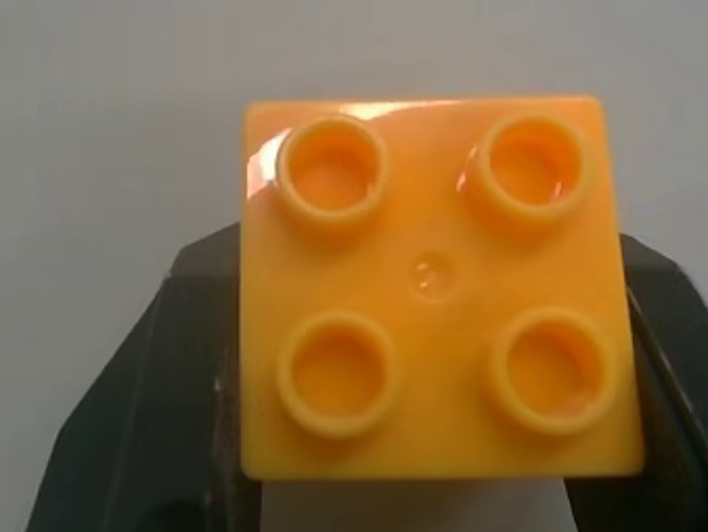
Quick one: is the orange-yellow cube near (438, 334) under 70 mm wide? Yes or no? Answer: Yes.
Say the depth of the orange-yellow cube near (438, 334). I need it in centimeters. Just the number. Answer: 7.3
